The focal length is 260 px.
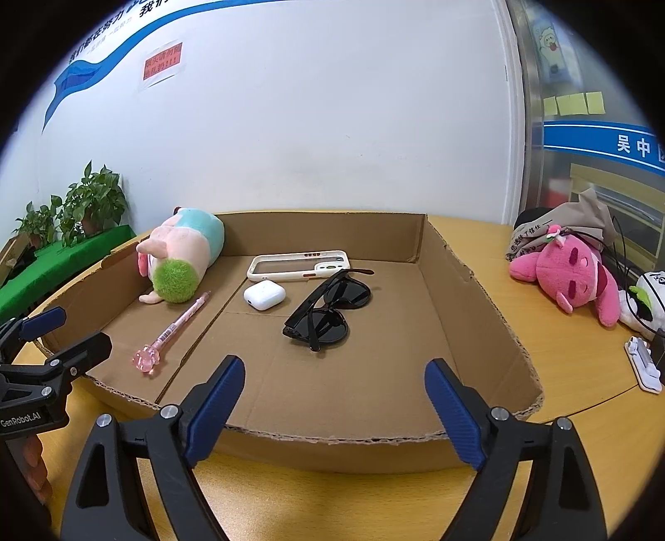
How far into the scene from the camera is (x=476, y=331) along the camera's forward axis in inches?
6.90

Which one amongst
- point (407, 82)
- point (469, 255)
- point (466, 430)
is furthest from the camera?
point (407, 82)

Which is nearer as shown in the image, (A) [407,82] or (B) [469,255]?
(B) [469,255]

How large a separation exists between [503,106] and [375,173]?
0.580 metres

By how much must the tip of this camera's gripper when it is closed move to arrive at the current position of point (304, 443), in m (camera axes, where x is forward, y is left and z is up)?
(-0.036, 0.014, -0.029)

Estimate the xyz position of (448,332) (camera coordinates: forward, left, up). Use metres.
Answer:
(0.239, -0.115, -0.044)

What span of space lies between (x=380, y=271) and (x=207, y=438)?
341 mm

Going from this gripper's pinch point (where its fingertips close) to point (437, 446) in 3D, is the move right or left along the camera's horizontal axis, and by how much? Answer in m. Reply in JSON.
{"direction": "right", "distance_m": 0.046}

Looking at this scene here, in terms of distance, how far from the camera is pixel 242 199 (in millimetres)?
852

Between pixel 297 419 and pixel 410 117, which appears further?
pixel 410 117

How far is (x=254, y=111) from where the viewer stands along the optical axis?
694mm

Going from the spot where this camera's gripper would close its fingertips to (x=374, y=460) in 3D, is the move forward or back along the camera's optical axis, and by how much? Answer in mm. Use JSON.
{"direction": "back", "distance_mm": 23}

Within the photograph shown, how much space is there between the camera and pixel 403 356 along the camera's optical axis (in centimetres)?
22.4

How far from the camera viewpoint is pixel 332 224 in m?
0.389

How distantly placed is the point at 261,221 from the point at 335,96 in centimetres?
58.9

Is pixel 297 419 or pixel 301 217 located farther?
pixel 301 217

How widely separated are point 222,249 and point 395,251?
0.984 feet

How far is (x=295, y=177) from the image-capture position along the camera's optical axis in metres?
0.804

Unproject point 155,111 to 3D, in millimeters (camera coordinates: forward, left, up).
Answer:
(670, 743, 737)

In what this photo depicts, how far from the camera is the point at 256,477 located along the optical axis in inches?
5.02

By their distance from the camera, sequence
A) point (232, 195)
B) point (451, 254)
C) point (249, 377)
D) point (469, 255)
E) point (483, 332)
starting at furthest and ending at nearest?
point (232, 195)
point (469, 255)
point (451, 254)
point (249, 377)
point (483, 332)

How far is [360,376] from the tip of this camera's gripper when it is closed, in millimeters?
85

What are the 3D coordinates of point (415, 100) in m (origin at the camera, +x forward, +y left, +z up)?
(0.638, -0.263, 0.615)

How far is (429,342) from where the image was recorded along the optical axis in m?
0.239

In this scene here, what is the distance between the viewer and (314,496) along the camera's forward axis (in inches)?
4.66

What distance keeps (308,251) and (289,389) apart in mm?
264

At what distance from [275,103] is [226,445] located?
91.7 cm
